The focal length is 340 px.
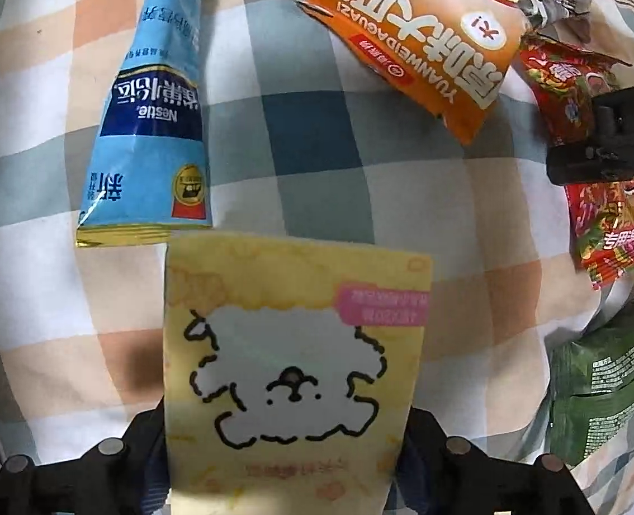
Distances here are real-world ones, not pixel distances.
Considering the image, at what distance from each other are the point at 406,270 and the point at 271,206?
60mm

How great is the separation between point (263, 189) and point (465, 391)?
125 mm

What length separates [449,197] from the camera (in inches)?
5.26

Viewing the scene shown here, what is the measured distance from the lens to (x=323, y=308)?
0.073 metres

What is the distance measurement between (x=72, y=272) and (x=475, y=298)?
16.5cm

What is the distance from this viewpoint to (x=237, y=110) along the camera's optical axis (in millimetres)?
117

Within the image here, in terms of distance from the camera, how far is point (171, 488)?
2.67 inches

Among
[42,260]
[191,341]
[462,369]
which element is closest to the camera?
[191,341]

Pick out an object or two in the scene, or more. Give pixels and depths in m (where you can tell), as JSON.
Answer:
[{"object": "blue Nestle packet", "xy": [156, 102]}, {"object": "checked cloth", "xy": [279, 142], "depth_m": 0.120}, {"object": "orange snack bag", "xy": [434, 30]}, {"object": "yellow tissue pack", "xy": [295, 383], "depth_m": 0.072}]

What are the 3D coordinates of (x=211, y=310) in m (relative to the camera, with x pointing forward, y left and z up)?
(0.069, 0.022, -0.011)

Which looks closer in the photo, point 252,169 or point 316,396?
point 316,396

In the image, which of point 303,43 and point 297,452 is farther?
point 303,43

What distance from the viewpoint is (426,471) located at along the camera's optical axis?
0.217ft

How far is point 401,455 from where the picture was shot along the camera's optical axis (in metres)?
0.080

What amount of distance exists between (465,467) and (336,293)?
52 mm

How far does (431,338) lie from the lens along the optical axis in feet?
0.442

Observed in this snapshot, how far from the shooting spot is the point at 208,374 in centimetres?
6.9

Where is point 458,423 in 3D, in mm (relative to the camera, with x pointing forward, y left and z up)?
(141, -70, -77)
